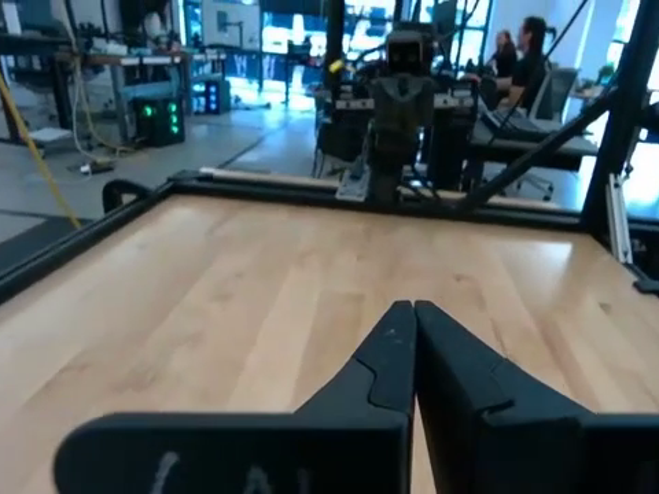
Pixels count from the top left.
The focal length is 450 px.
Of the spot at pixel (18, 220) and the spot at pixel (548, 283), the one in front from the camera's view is the spot at pixel (548, 283).
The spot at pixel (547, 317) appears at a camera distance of 477 mm.
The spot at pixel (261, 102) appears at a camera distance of 5468 mm.
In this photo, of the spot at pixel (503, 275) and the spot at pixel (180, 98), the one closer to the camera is the spot at pixel (503, 275).
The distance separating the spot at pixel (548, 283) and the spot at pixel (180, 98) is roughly 5099 mm.
